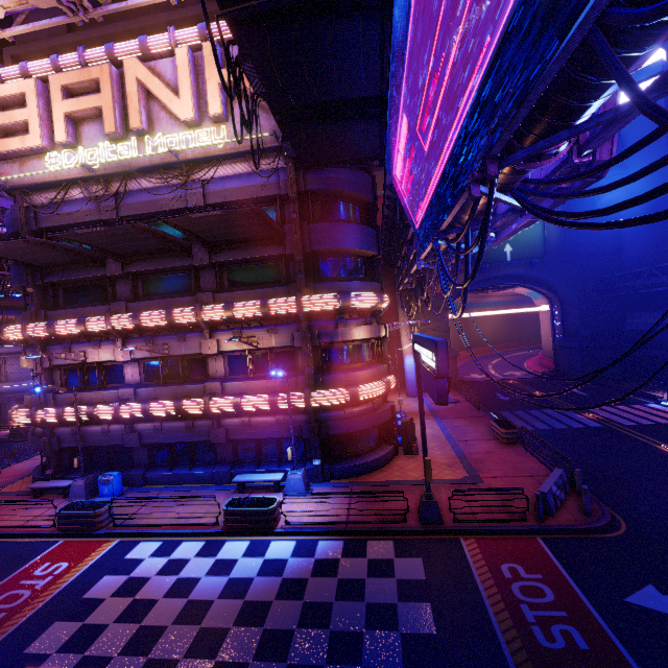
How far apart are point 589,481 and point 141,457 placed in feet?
74.4

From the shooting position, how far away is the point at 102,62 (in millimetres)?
17219

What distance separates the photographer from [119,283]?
18.6 m

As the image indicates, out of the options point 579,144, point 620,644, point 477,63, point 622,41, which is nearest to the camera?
point 622,41

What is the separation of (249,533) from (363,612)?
18.9ft

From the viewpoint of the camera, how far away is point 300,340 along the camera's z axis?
664 inches

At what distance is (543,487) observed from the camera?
12.9 m

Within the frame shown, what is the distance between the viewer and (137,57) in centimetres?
1591

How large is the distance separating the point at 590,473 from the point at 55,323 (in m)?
28.0

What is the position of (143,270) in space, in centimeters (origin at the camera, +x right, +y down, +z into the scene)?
(-1032, -342, 1809)

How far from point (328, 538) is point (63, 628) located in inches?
324

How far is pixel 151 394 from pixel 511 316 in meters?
74.0

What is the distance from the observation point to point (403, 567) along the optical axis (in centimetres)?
1086

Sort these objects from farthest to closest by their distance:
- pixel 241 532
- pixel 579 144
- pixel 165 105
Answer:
pixel 165 105 → pixel 241 532 → pixel 579 144

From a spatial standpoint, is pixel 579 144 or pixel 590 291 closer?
pixel 579 144

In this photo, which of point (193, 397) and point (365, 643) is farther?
point (193, 397)

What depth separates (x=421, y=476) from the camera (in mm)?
16609

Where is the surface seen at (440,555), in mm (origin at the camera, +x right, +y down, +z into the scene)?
(3596, 7455, 11227)

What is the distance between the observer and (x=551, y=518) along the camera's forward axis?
12414mm

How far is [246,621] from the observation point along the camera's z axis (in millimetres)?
9320

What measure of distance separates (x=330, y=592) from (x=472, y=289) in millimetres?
35683

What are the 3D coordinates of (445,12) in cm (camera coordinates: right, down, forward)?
(189, -546, 566)

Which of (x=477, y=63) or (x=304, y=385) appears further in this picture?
(x=304, y=385)
